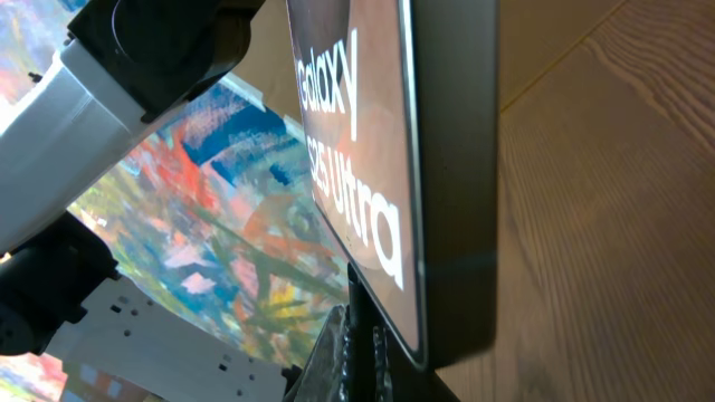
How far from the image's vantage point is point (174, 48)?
0.17 m

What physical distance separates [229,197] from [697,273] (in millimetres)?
963

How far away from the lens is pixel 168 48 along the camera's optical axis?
17.1 centimetres

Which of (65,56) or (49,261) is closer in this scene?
(65,56)

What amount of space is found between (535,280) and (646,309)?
115 mm

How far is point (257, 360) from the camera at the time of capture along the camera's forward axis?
35.9cm

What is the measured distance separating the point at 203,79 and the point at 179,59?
2.1 centimetres

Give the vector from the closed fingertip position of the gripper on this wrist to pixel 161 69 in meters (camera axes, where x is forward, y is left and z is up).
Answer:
(0.081, 0.094, 0.098)

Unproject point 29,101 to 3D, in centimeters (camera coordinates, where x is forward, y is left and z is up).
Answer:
(19.6, 17.7, 5.4)

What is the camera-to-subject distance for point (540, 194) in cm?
46.5

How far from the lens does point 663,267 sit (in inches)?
11.34

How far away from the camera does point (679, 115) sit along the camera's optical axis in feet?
1.17

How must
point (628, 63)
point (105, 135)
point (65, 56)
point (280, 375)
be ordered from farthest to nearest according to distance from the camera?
point (628, 63)
point (280, 375)
point (105, 135)
point (65, 56)

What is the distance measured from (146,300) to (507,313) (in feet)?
1.20

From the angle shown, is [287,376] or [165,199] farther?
[165,199]

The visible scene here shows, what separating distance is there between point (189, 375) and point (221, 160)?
70.2cm

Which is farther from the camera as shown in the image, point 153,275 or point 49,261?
point 153,275

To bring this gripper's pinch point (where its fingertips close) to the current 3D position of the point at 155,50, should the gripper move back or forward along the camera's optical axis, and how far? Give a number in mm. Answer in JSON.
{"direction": "forward", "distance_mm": 76}

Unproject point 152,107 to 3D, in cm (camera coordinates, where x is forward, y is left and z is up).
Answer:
(19.2, 10.7, 4.9)

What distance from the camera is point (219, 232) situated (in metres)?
1.12

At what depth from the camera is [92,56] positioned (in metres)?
0.18

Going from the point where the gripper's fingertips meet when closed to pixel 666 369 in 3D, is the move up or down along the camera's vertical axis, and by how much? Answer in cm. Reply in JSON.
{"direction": "down", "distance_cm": 8.3}

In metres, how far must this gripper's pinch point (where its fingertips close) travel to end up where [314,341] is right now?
1.40

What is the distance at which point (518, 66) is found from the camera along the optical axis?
0.65 meters

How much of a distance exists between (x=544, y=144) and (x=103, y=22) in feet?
1.73

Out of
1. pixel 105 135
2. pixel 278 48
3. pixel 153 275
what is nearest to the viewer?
pixel 105 135

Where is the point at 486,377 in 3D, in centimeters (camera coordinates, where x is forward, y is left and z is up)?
(37.3, -13.7, -18.6)
